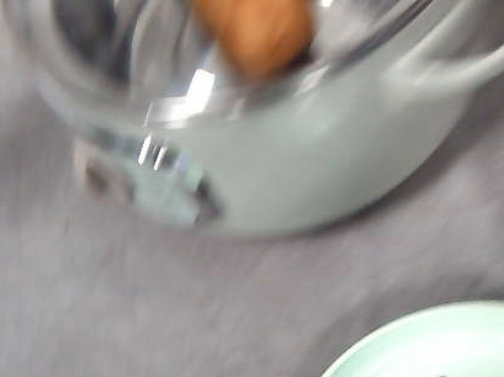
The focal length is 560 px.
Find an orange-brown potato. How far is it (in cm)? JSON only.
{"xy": [255, 12], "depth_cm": 28.8}
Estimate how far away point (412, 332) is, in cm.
28.8
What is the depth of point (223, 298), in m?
0.346
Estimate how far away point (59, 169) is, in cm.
41.9
